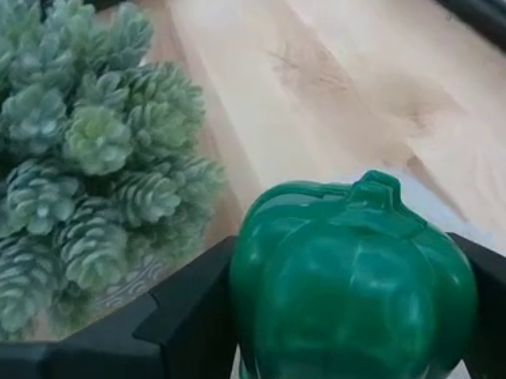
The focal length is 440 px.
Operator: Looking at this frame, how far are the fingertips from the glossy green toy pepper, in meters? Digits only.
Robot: 0.039
